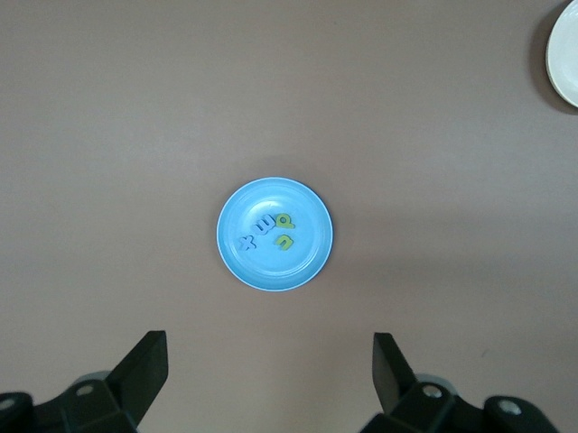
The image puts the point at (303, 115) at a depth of 60.5 centimetres.
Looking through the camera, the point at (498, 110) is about 60.6 centimetres away.
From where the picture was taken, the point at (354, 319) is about 64.9 centimetres away.
